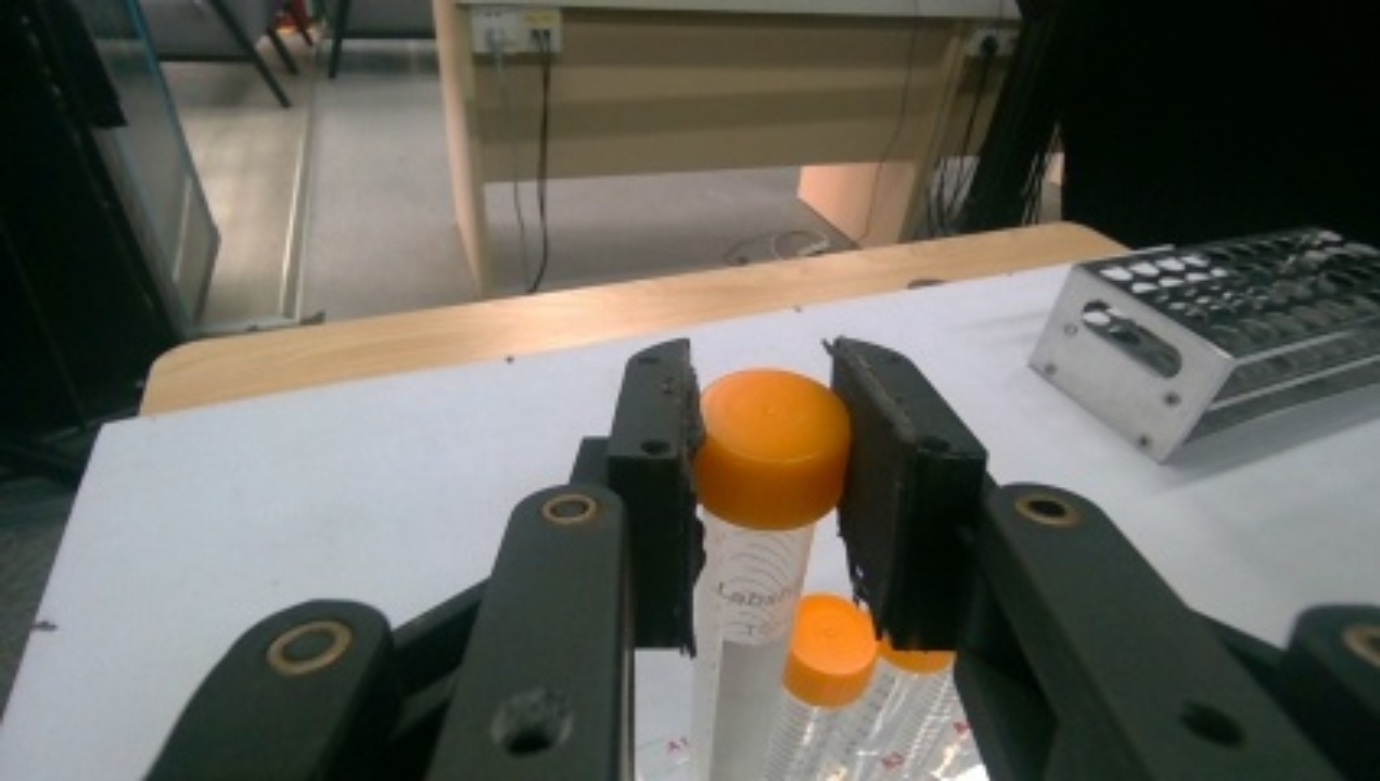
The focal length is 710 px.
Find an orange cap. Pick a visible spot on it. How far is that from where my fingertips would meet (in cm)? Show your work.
Where the fingertips would meet: at (751, 403), depth ≈ 11.2 cm
Orange cap: at (772, 453), depth ≈ 9.6 cm
Ahead = object depth − fingertip depth = 9.6 − 11.2 = -1.6 cm
Right of the fingertips ≈ 0.1 cm
Down from the fingertips ≈ 0.7 cm
Distance = √(ahead² + right² + down²) = √((-1.6)² + 0.1² + 0.7²) = 1.7 cm
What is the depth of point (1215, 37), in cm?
112.1
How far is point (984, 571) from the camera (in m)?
0.074
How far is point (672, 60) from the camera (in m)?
1.491
